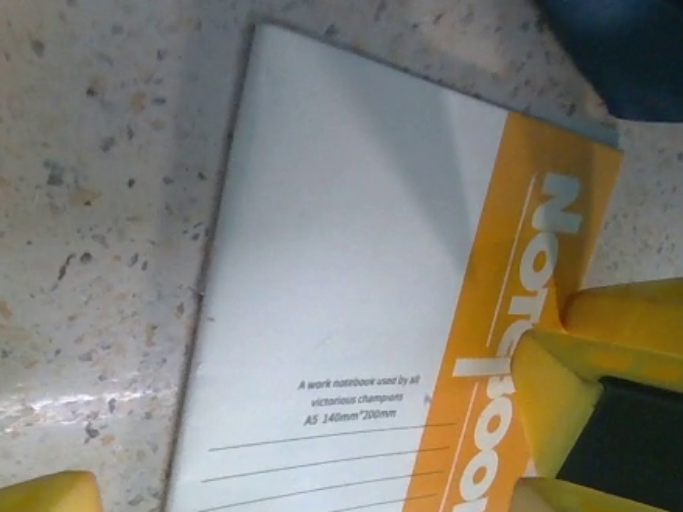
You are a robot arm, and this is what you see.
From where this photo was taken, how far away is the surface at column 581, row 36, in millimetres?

157 millimetres.

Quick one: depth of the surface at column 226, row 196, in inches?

4.8 inches.

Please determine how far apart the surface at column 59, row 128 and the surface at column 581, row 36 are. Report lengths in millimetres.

125 millimetres.

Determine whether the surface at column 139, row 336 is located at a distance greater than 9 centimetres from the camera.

Yes.

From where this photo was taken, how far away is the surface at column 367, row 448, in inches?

6.5 inches.

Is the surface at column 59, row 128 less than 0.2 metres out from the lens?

Yes.

